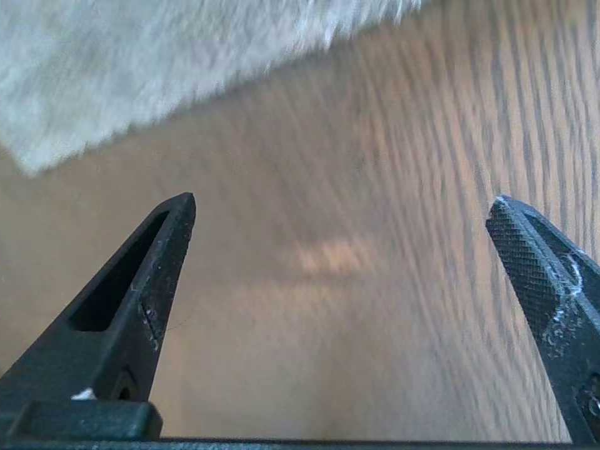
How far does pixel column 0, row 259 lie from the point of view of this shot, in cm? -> 40.2 cm
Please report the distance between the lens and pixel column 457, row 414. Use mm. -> 267 mm
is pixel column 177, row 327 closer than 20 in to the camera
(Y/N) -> Y
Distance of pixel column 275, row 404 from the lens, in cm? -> 35.5 cm
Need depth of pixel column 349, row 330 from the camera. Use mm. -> 263 mm
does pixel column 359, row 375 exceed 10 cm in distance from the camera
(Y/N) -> Y
